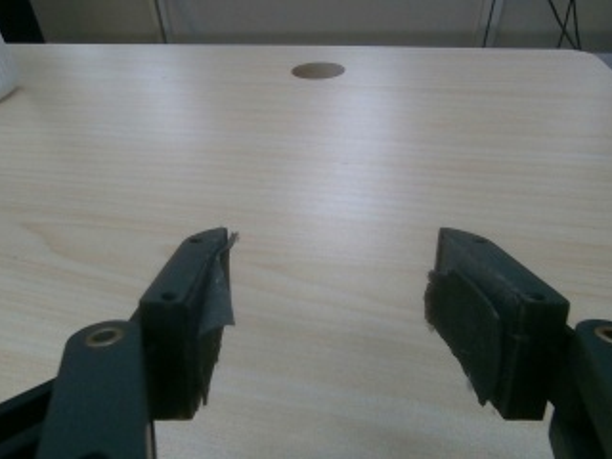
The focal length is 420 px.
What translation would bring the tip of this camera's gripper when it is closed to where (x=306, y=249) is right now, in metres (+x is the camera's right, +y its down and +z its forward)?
(-0.005, 0.003, 0.090)

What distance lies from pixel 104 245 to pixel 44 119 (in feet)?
0.649

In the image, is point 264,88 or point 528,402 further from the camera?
point 264,88

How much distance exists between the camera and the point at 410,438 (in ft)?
0.430

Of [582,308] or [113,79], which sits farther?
[113,79]

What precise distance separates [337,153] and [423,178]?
0.059m

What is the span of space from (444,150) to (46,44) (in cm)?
53.7

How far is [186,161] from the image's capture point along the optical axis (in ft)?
0.899

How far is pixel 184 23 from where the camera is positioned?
1.580 m

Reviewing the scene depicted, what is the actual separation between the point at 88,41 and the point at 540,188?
191.6 centimetres

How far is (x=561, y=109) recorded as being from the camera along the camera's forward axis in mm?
319

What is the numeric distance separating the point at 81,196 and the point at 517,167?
0.265 meters

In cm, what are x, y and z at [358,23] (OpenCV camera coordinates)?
(18.5, -72.7, 147.0)

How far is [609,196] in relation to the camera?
0.231 meters

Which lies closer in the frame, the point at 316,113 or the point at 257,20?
the point at 316,113

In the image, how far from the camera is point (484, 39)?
1419 mm

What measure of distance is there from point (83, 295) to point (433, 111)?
0.273 metres

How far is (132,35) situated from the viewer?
163.2cm

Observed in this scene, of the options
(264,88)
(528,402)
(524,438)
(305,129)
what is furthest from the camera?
(264,88)

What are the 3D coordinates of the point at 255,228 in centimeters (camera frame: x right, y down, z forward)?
(-2.6, 0.0, 21.6)

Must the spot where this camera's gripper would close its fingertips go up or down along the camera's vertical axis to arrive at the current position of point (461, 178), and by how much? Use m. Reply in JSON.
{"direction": "up", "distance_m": 0.037}

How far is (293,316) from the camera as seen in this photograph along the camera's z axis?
0.171 metres

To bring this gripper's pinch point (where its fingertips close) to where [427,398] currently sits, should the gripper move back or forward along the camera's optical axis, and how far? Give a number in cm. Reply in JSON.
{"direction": "forward", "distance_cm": 2.9}

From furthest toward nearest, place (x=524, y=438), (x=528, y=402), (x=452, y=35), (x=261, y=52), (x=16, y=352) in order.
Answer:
(x=452, y=35) → (x=261, y=52) → (x=16, y=352) → (x=524, y=438) → (x=528, y=402)

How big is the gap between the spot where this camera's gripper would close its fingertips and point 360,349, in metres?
0.061

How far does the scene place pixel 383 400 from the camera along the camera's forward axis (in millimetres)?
141

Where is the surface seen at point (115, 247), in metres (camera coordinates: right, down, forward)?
(-0.096, 0.009, 0.207)
